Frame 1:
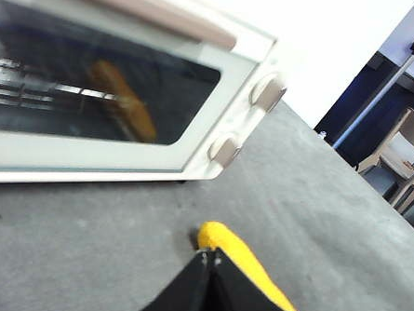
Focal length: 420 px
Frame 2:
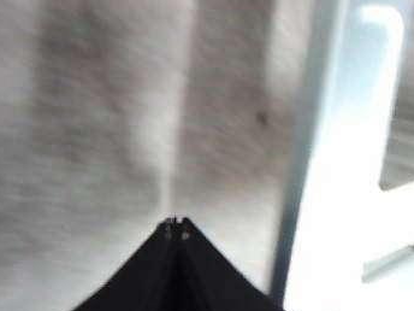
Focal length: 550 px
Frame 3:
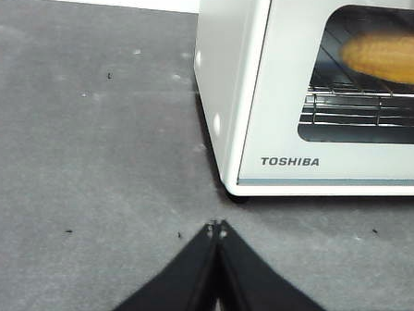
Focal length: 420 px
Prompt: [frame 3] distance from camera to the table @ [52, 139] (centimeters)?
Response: approximately 36.2 cm

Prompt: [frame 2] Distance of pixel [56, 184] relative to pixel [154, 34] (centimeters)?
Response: approximately 4.3 cm

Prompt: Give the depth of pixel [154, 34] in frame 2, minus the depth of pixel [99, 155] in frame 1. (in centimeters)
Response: -22.3 cm

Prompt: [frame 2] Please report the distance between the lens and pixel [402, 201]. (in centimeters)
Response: approximately 19.1 cm

